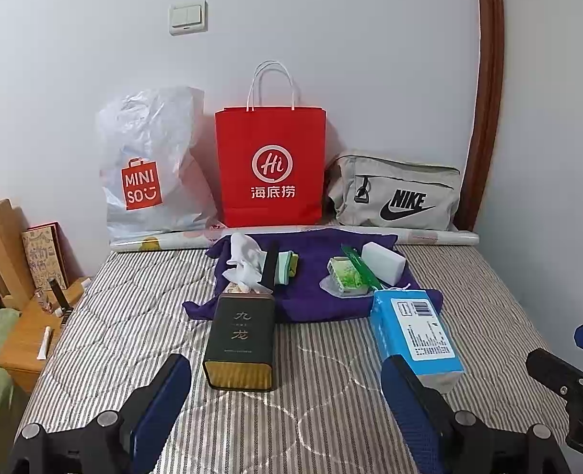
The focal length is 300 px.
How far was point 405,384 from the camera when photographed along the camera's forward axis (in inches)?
3.40

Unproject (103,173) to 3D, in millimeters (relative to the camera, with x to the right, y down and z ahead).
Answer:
(-408, -154, 545)

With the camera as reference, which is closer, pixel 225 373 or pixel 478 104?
pixel 225 373

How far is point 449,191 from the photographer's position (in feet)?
2.17

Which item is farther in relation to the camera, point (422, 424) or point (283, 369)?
point (283, 369)

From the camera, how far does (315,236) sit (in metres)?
0.60

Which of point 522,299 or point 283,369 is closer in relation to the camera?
point 283,369

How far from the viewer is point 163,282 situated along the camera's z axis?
50.9 cm

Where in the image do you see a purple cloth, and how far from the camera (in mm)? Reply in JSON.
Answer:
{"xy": [315, 283], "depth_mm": 509}

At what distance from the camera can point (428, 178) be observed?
25.87 inches

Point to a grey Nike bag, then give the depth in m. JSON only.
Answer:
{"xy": [396, 192], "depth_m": 0.644}

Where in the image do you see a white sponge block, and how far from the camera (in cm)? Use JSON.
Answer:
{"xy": [381, 262], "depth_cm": 50.5}

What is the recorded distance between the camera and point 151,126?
51.3cm

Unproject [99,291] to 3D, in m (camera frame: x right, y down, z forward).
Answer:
(-0.373, 0.094, 0.477)

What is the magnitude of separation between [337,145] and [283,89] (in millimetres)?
198

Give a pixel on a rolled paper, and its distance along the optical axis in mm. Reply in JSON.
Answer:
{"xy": [435, 234], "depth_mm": 648}

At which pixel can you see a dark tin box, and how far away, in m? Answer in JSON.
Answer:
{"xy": [240, 340], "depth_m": 0.322}

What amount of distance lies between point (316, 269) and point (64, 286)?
791mm

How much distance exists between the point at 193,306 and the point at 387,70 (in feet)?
2.30

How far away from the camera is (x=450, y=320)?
44.4 cm

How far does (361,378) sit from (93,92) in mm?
846

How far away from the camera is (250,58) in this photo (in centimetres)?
59.7

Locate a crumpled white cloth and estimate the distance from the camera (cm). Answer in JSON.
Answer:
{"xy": [242, 256], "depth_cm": 46.5}
